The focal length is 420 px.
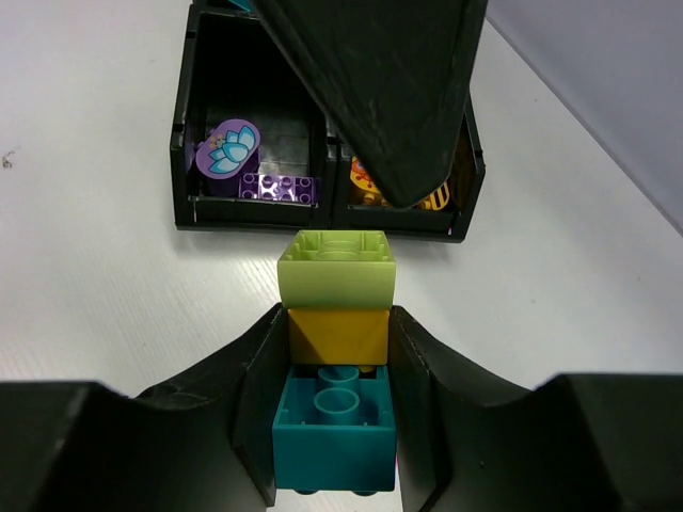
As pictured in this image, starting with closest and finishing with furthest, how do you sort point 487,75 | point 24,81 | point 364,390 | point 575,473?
point 575,473 < point 364,390 < point 24,81 < point 487,75

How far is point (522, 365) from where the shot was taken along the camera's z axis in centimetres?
36.2

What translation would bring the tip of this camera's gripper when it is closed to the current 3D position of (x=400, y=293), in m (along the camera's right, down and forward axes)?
(0.055, 0.014, 0.218)

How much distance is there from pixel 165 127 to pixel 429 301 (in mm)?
288

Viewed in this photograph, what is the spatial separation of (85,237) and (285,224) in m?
0.160

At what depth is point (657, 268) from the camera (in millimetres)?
433

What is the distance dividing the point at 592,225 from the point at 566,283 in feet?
0.273

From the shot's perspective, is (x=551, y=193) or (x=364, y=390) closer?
(x=364, y=390)

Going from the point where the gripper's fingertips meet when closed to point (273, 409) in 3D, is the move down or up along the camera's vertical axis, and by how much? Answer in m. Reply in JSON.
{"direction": "down", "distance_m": 0.019}

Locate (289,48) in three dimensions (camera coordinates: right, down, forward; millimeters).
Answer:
(-8, -33, 66)

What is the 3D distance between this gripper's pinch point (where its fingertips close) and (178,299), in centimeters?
21.9

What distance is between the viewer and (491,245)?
0.404m

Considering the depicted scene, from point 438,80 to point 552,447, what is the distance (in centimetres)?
5.9

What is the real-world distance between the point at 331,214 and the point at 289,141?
0.109m

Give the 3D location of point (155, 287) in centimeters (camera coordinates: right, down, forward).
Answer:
(-14.3, 2.6, 32.9)

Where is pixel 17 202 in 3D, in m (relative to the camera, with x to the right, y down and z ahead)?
(-0.258, -0.042, 0.335)

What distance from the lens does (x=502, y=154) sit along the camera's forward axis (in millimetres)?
454

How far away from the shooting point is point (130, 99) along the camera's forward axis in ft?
1.288

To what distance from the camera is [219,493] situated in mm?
67

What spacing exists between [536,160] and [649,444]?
0.487 metres

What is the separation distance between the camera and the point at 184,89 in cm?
30.9

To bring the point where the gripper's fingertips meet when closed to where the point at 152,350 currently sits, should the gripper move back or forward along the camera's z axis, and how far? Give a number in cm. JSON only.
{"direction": "forward", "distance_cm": 16.1}

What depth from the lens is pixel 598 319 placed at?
0.395 meters

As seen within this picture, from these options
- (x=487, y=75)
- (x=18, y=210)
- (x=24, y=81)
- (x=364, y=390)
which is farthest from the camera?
(x=487, y=75)

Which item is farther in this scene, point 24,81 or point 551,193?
point 551,193

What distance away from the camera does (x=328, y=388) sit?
11.7 centimetres

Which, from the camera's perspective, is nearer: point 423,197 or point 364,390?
point 423,197
